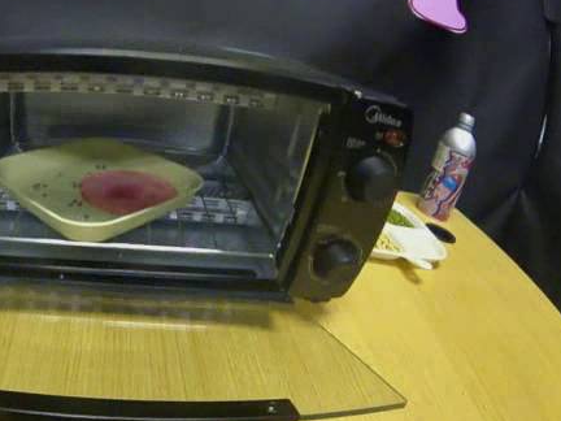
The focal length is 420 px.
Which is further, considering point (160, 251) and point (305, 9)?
point (305, 9)

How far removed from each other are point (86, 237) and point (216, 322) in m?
0.120

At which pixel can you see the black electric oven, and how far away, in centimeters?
[124,169], 34.1 centimeters

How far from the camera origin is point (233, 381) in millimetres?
247

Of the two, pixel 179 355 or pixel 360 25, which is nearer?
pixel 179 355

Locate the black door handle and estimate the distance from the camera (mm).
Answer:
[120,408], 124 mm

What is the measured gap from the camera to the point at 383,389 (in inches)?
11.02

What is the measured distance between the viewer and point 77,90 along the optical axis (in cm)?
20.2

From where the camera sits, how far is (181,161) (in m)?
0.437

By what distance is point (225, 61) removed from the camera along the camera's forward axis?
0.225 metres

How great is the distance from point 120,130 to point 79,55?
0.291 metres

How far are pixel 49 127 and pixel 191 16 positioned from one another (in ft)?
0.984

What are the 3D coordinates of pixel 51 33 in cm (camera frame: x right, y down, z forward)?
(-29.6, -31.0, 49.2)

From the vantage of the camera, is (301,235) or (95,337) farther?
(301,235)

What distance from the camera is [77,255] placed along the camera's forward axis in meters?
0.265

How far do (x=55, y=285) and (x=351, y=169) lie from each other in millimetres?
224

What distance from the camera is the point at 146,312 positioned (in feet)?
0.918

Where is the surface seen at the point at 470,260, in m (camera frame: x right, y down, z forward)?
(0.273, 0.063, 0.537)

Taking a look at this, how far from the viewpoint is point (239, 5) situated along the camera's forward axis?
587 mm
